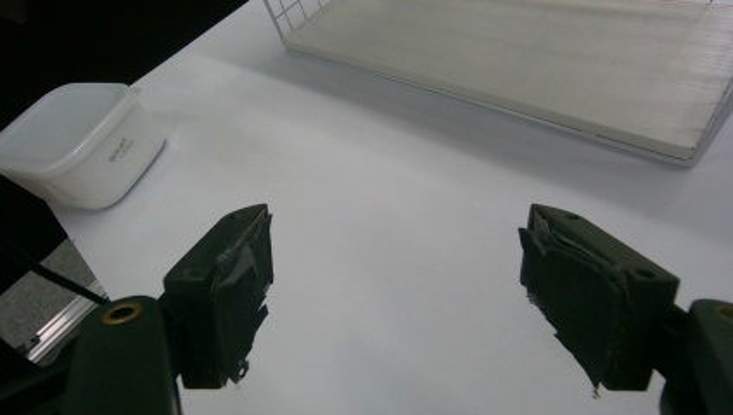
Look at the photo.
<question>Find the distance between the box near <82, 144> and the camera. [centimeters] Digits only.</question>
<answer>30.4</answer>
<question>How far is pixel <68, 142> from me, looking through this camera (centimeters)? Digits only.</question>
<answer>30.8</answer>
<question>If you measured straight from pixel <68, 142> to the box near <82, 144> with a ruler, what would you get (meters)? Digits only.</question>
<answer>0.016</answer>
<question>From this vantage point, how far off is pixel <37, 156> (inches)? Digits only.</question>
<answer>12.1</answer>
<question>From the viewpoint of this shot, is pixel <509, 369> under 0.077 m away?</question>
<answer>no</answer>
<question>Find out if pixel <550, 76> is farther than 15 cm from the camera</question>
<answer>yes</answer>
